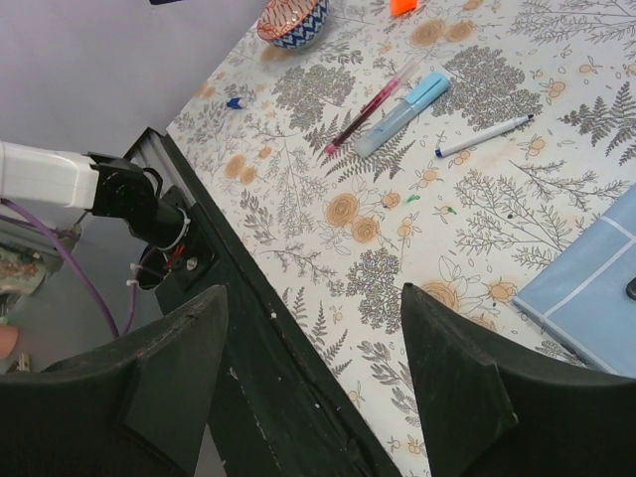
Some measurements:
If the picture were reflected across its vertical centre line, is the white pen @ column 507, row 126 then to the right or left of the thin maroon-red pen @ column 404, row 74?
left
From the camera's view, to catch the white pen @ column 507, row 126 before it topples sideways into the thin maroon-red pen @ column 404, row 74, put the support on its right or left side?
left
